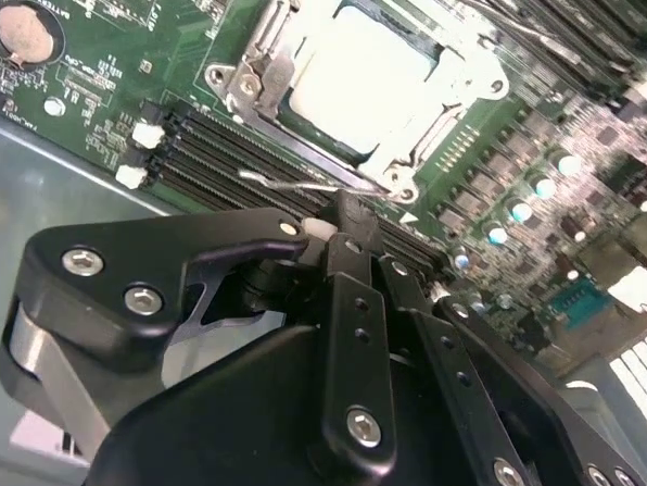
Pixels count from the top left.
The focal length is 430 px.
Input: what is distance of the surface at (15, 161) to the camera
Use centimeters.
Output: ~18.2 cm
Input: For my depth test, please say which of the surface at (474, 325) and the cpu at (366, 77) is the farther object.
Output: the cpu at (366, 77)
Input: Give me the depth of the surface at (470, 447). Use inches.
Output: ~2.7 in
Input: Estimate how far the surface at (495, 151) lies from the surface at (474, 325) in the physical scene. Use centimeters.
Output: ~9.4 cm
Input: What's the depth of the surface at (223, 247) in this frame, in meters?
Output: ~0.092 m
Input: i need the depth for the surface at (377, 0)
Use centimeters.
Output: ~15.0 cm
